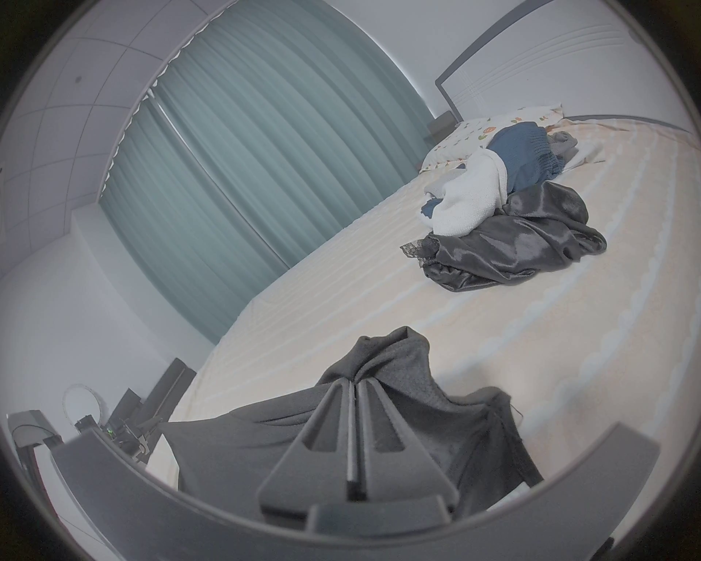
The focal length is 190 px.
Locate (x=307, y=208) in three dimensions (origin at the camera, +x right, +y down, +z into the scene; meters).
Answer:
(-0.341, -0.584, 1.450)

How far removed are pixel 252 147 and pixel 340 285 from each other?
148.4 cm

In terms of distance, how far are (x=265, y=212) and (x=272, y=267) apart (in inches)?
19.63

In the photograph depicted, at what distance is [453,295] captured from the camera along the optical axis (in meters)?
0.228

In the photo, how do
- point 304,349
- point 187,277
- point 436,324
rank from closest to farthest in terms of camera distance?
1. point 436,324
2. point 304,349
3. point 187,277

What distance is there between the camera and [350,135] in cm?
120.9

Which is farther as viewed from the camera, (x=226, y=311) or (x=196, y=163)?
(x=226, y=311)

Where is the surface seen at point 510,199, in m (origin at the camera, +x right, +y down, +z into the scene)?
(0.199, -0.100, 0.180)

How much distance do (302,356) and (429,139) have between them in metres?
1.724

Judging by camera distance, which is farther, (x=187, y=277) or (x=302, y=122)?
(x=187, y=277)

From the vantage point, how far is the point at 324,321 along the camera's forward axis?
395mm

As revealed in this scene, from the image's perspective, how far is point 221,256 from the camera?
1.598 m

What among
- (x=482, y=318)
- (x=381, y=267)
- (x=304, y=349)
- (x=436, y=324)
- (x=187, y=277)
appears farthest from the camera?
(x=187, y=277)

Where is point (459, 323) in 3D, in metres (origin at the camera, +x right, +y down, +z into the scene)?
(0.122, 0.047, 0.193)

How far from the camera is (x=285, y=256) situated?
1.623 meters

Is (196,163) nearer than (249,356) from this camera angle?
No

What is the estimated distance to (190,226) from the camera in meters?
1.435

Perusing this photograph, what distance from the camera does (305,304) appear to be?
55.4 centimetres

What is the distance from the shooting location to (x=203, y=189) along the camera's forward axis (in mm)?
1310

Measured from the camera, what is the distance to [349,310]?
364mm

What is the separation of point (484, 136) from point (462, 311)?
657 mm

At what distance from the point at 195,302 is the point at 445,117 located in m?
2.924

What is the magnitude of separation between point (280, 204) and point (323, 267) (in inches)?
39.37
